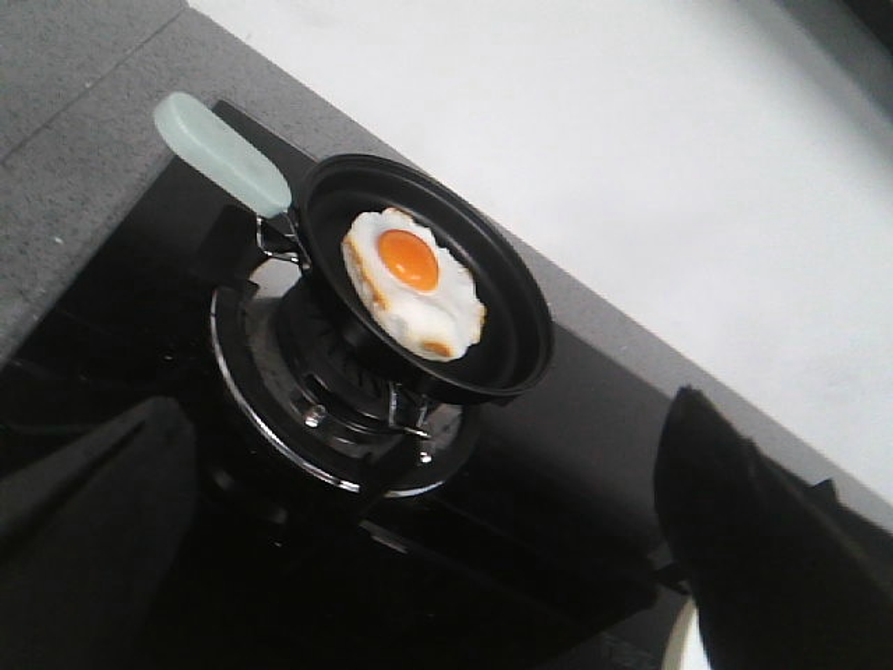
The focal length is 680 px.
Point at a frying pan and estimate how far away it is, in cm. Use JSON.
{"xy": [349, 184], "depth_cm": 39.0}
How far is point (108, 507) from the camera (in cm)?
7.8
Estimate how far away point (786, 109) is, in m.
0.567
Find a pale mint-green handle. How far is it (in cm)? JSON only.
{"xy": [193, 131], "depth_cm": 25.8}
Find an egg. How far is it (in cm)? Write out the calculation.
Location: (416, 292)
Opposite edges: (352, 224), (470, 345)
Apparent span = sqrt((470 - 352)^2 + (345 - 224)^2) = 169 px
True span: about 9.2 cm
Depth = focal length * true span / apparent span = 680 * 9.2 / 169 = 37.0 cm
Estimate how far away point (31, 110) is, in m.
0.377
